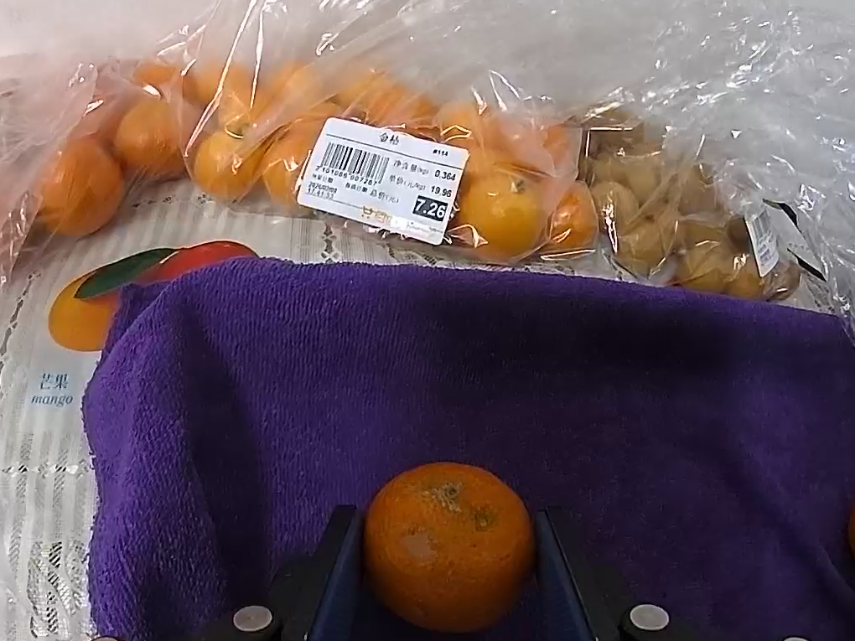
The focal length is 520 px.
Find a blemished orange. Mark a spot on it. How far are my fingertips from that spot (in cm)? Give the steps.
Where the fingertips would meet: at (447, 523), depth ~ 13.1 cm
Blemished orange: at (449, 546), depth ~ 10.4 cm
Ahead = object depth - fingertip depth = 10.4 - 13.1 = -2.7 cm
Right of the fingertips ~ 0.0 cm
Down from the fingertips ~ -0.2 cm
Distance = sqrt(ahead**2 + right**2 + down**2) = sqrt((-2.7)**2 + 0.0**2 + (-0.2)**2) = 2.7 cm
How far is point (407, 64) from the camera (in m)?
0.174
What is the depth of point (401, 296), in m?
0.138
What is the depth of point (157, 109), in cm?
16.8
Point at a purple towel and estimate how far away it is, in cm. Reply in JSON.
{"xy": [710, 436], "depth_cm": 17.4}
